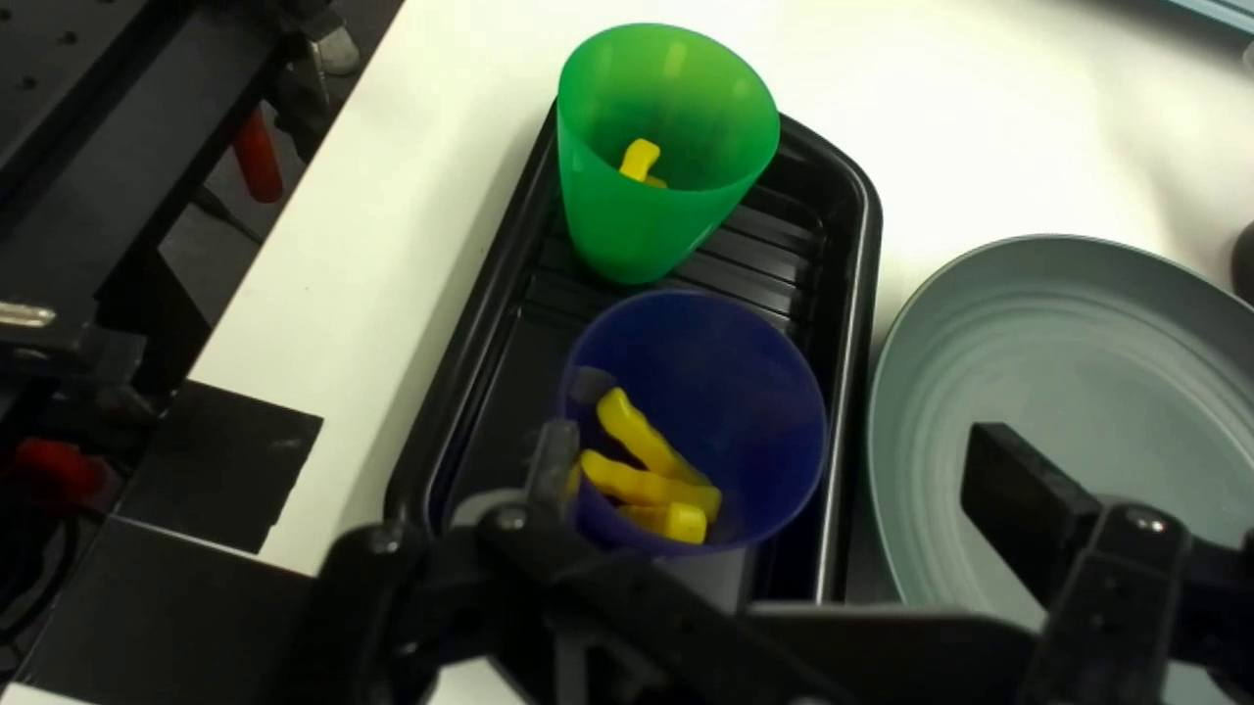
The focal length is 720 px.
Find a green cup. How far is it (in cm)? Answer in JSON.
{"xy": [659, 86], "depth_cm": 27.8}
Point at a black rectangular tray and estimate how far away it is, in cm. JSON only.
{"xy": [790, 256], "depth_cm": 32.9}
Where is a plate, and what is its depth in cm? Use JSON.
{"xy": [1064, 339], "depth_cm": 33.2}
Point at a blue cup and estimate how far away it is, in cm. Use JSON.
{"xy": [716, 378], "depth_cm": 24.1}
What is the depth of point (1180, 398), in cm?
33.3
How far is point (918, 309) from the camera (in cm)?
29.5
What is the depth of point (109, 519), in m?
0.230
